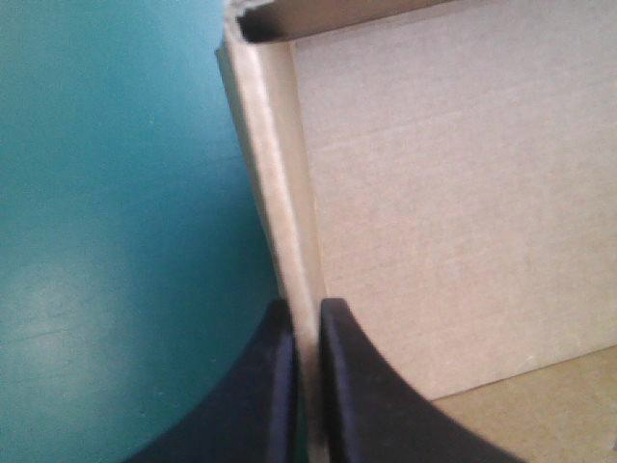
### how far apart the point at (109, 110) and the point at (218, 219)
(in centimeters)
About 8.0 cm.

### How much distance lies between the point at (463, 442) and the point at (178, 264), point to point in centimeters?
About 22.0 cm.

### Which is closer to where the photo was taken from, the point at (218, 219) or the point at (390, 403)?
The point at (390, 403).

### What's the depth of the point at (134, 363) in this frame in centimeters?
About 26.6 cm.

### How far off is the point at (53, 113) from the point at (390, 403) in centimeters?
About 24.0 cm.

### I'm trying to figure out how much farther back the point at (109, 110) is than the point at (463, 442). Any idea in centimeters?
About 19.0 cm.

